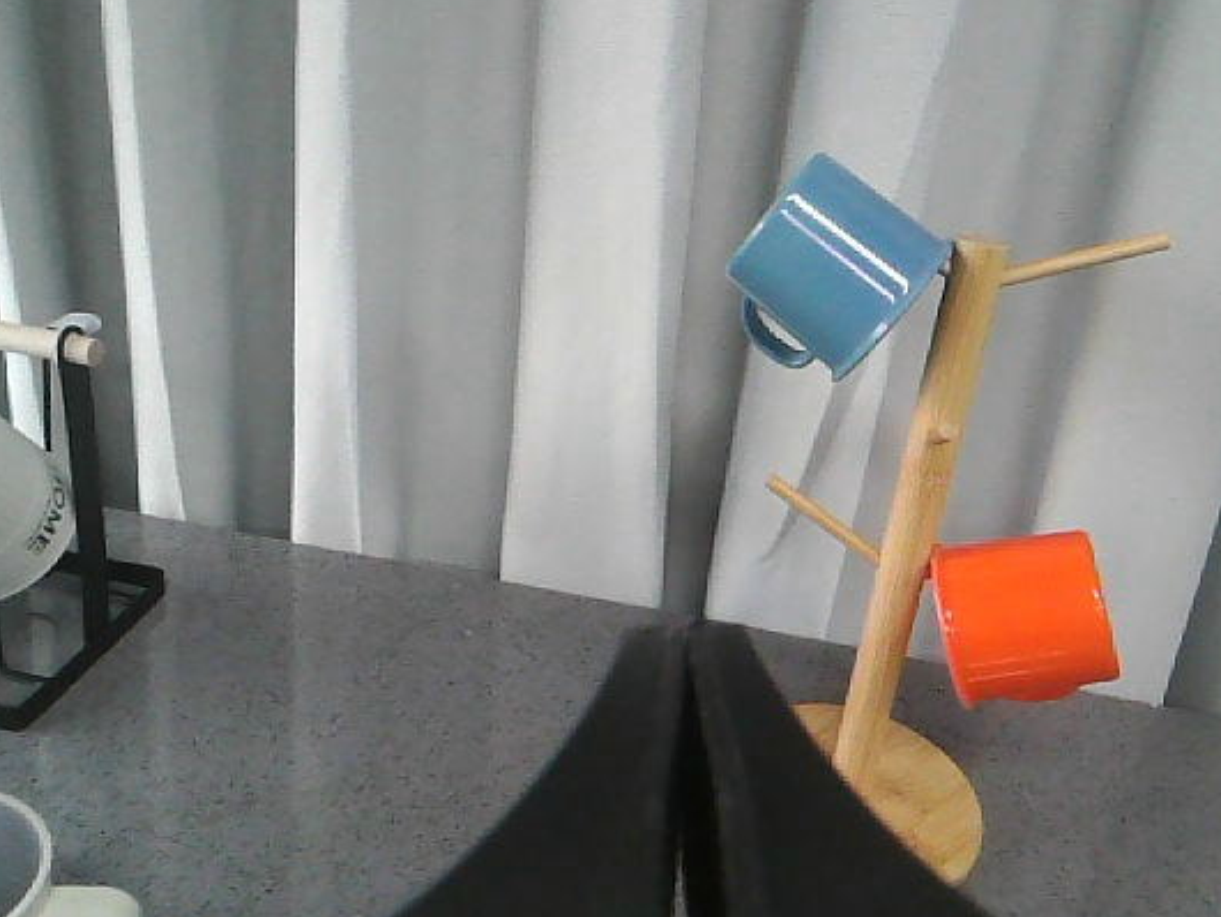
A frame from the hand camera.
Input: Can the hand, opened 1 in, get around the cup at (835, 263)? True or false?
Output: false
Input: Need depth of the cup at (835, 263) from the camera. Answer in inches. A rough figure will do. Tell me briefly.
Output: About 17 in.
